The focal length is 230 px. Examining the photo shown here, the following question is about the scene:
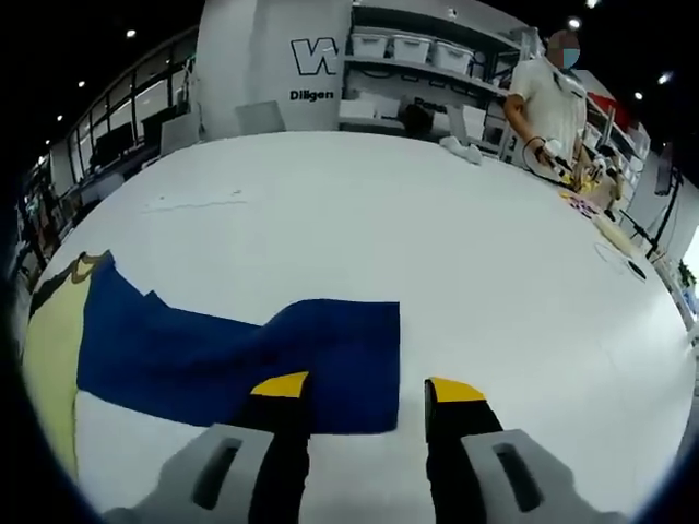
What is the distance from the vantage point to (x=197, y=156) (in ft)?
1.727

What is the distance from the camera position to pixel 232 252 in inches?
8.10

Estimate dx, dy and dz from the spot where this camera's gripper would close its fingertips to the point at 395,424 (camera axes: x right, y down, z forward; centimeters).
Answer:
(0.8, 3.1, -1.7)

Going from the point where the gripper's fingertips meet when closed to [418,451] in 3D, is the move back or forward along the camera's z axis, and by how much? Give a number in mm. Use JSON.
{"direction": "back", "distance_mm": 29}

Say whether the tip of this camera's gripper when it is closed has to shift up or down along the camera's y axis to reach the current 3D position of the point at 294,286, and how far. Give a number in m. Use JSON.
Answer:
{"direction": "up", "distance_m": 0.045}

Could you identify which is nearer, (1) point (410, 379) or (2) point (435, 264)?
(1) point (410, 379)

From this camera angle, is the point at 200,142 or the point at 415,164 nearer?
the point at 415,164

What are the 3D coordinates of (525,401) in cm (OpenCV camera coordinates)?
(11.9, 9.3, 11.6)

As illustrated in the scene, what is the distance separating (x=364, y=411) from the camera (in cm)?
11.5

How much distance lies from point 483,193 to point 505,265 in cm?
23.4

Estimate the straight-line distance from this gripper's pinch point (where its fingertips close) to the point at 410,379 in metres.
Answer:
0.023

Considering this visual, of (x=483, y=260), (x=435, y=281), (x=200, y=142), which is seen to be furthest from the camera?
(x=200, y=142)

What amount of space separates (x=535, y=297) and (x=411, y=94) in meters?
2.483

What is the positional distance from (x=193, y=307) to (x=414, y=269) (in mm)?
200

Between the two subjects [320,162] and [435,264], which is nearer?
[435,264]

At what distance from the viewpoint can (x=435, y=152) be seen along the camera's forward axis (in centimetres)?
61.0

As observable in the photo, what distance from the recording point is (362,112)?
4.963 ft

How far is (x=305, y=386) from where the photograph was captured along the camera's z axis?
0.092 metres

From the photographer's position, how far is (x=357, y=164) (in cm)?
42.5

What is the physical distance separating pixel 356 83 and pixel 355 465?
2.587 metres

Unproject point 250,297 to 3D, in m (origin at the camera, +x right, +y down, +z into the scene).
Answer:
(-0.090, 0.019, 0.169)

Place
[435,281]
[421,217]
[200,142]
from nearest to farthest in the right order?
[435,281] → [421,217] → [200,142]

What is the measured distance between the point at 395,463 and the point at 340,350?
7.8 cm

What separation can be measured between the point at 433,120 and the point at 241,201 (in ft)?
6.174

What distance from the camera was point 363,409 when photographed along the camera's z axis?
0.377 ft

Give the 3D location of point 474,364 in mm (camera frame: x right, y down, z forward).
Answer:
(80, 65, 141)

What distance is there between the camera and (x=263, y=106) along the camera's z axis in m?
1.424
